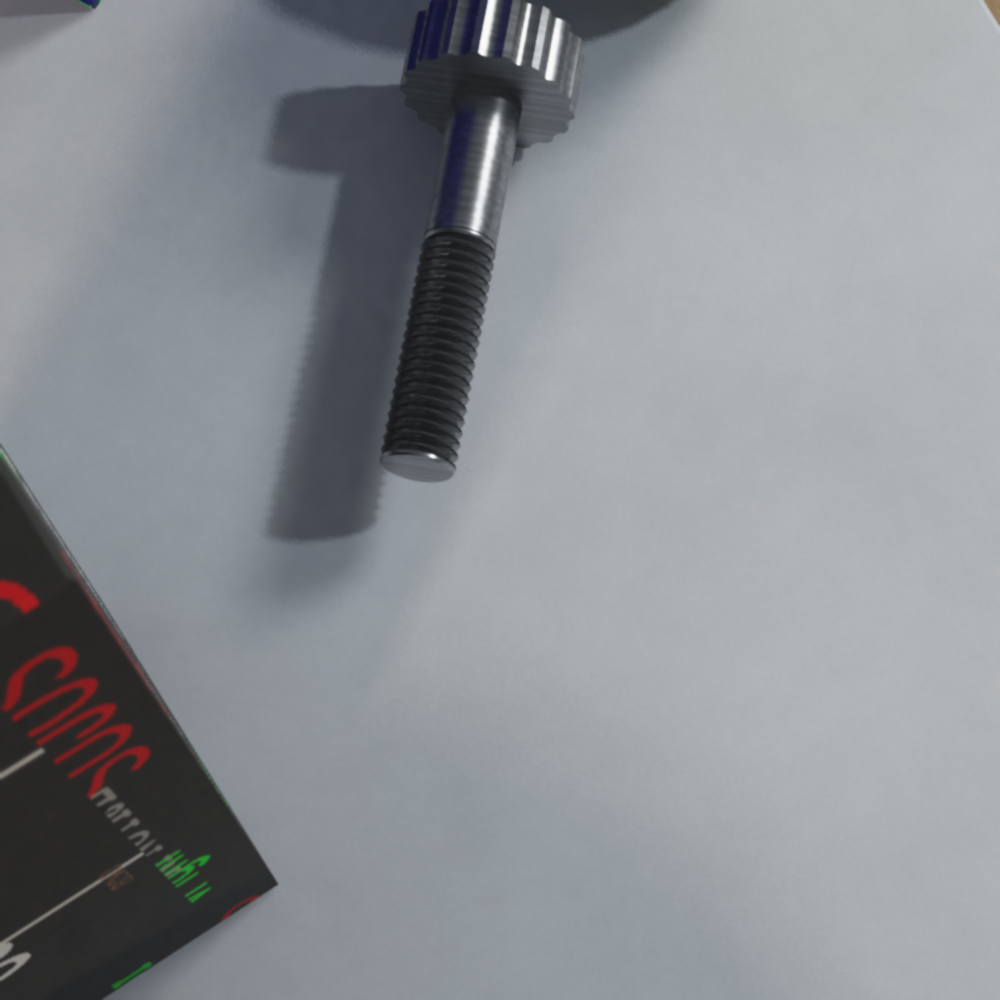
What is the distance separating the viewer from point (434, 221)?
416 millimetres

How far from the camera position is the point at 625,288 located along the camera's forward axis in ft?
1.436

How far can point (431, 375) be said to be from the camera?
0.403 meters

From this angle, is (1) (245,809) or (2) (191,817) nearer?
(2) (191,817)

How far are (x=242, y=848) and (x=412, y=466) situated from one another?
9.0cm

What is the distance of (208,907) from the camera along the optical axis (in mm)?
373

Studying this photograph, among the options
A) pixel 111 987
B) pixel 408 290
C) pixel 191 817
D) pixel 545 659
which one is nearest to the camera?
pixel 191 817

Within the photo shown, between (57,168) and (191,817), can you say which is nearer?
(191,817)

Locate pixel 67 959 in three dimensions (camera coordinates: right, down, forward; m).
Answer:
(-0.074, 0.079, 0.342)

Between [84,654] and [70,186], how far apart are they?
243 mm

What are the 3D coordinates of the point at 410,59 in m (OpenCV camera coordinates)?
(-0.019, -0.094, 0.426)

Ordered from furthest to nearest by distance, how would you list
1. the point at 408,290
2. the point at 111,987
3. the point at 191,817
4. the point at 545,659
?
the point at 408,290 → the point at 545,659 → the point at 111,987 → the point at 191,817

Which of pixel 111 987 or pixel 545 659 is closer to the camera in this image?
pixel 111 987

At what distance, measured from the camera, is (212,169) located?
44.8cm

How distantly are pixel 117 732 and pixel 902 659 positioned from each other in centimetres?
20.2

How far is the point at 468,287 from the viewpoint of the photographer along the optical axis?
411 millimetres

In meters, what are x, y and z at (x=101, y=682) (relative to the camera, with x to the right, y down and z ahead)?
(-0.047, 0.022, 0.237)

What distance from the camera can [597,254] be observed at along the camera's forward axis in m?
0.441

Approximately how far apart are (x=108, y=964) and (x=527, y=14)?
0.688 ft

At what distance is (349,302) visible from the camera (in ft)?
1.433

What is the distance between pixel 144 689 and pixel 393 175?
8.76 inches

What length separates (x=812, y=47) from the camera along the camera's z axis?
0.459 meters

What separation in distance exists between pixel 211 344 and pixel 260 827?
0.349ft
